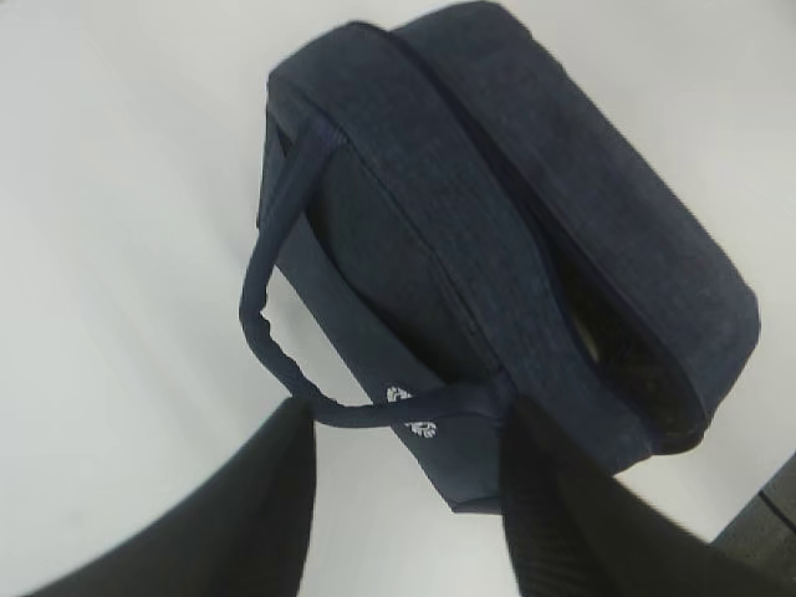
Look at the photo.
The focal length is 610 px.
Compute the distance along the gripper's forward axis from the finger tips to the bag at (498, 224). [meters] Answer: 0.099 m.
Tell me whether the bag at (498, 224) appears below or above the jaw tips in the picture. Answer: Above.
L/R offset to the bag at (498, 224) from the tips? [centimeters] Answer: Right 3.1 cm.
